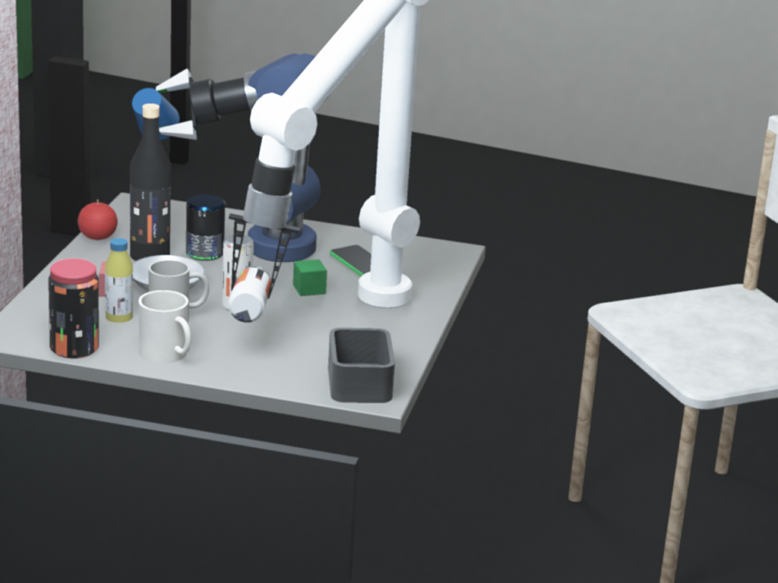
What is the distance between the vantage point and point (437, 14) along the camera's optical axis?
598.1 centimetres

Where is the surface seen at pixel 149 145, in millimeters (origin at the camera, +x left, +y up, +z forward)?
(443, 270, 3469)

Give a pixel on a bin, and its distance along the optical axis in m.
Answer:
(361,365), 3.074 m

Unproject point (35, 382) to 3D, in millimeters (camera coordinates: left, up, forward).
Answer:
(840, -216, 4454)

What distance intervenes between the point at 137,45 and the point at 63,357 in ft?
11.149

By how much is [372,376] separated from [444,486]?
1097mm

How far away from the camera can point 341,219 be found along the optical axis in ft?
17.912

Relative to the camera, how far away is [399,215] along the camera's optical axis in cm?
335.8

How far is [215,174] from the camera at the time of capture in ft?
18.783

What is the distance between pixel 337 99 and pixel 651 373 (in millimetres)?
2729

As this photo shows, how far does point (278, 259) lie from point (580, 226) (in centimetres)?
208.8

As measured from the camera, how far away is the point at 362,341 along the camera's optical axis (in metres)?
3.203

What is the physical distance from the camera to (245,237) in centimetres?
335.4

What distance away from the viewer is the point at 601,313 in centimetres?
390.4

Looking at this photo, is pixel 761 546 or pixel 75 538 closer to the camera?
pixel 75 538

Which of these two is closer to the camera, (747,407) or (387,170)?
(387,170)

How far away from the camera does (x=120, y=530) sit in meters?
2.820

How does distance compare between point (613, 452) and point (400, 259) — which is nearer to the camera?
point (400, 259)

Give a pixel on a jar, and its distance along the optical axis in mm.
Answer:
[250, 294], 3137 mm
